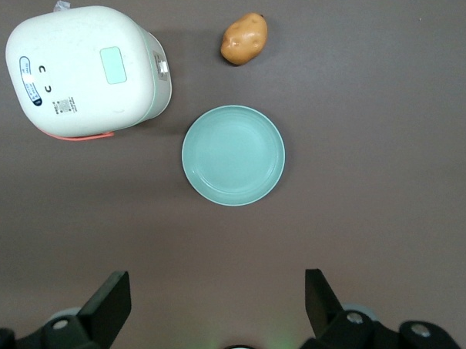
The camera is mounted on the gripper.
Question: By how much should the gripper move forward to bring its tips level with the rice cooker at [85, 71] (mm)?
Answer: 247 mm

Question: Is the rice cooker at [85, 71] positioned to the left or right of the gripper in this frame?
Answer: left

